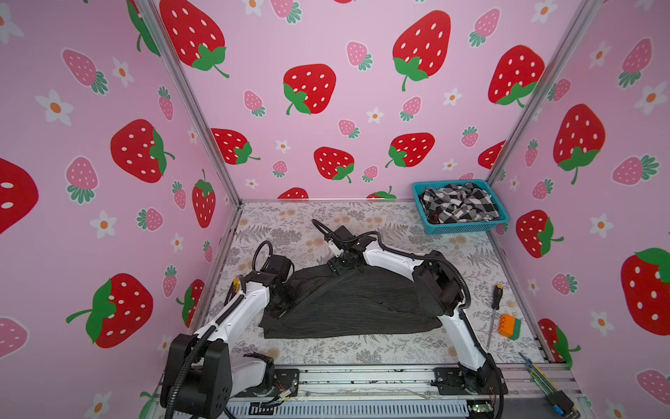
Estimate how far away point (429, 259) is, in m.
0.600
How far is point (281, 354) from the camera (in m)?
0.810
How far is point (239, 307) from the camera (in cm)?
51.7
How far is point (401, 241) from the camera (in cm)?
108.9
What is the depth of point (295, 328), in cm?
84.5
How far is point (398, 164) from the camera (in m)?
1.115
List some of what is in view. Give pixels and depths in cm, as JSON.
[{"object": "teal plastic basket", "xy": [418, 187], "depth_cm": 115.8}, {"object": "black white checkered shirt", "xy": [443, 204], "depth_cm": 107.9}, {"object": "aluminium base rail frame", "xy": [418, 392], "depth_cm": 74.5}]
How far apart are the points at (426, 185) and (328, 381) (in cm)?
87.5
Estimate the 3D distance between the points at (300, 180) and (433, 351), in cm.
86.5
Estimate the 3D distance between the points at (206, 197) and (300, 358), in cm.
70.5
